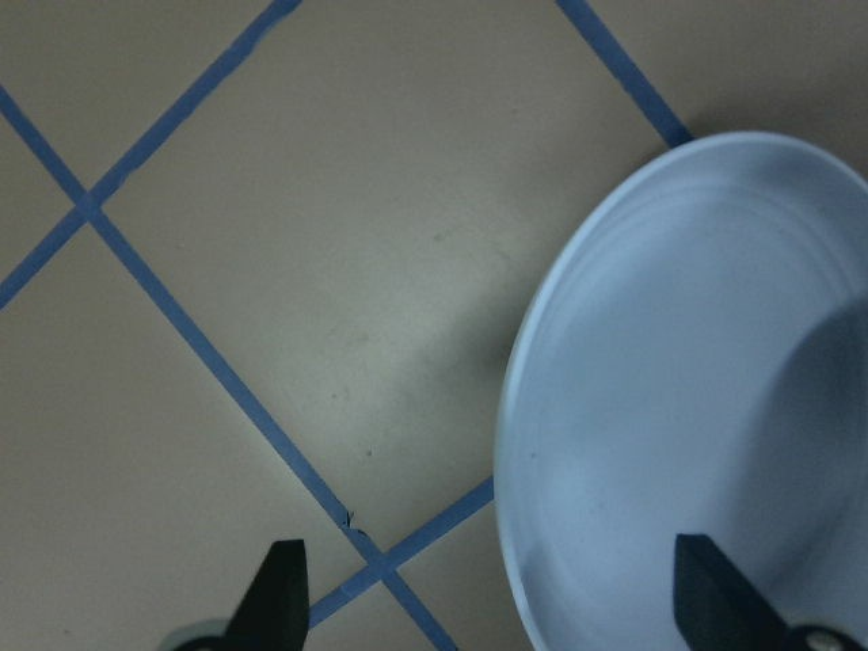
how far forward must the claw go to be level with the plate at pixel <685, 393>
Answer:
It's 11.1 centimetres.
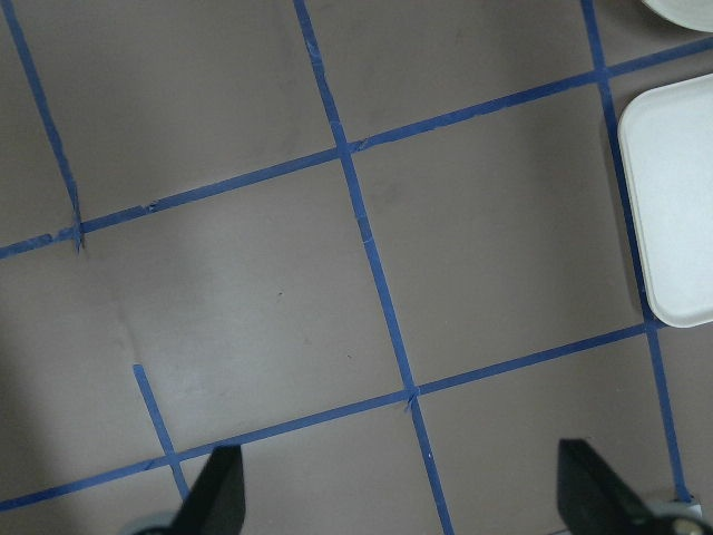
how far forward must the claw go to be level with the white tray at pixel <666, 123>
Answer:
It's 32.3 centimetres.
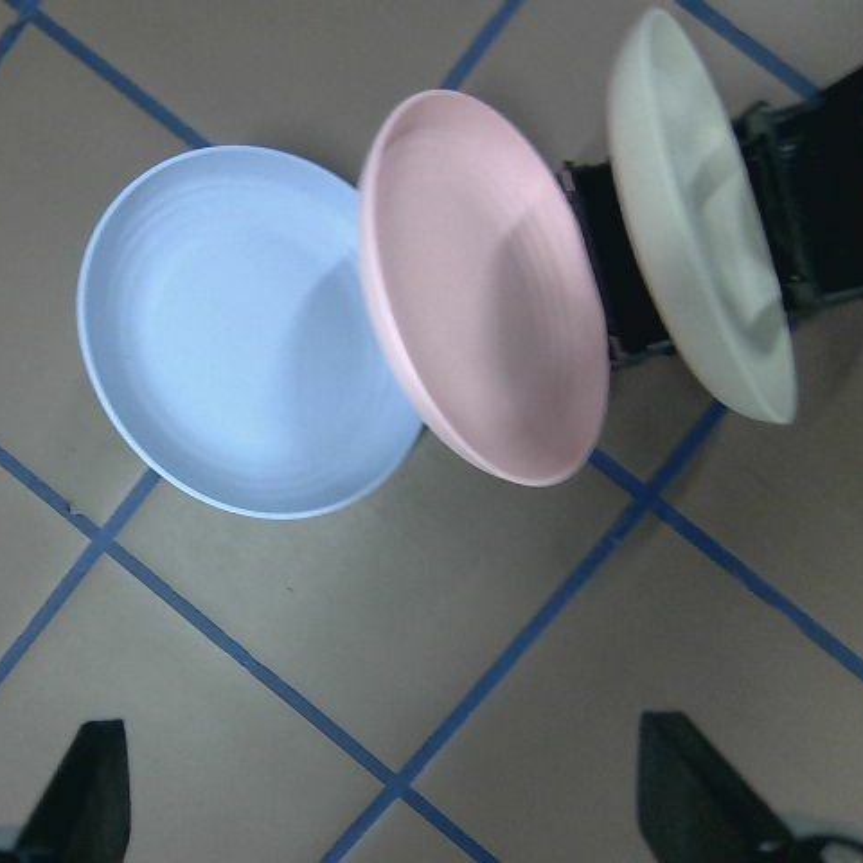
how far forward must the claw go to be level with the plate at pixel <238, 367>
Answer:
It's 29.3 centimetres.
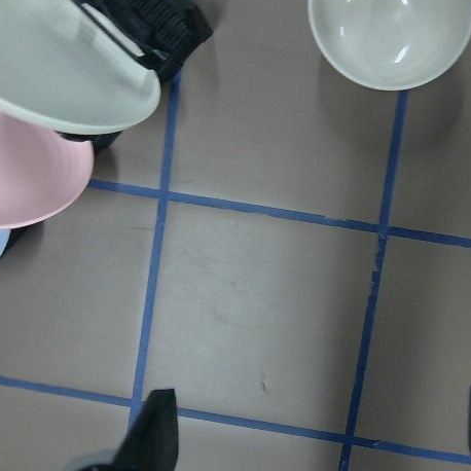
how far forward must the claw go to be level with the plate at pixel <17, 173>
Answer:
It's 30.6 centimetres.
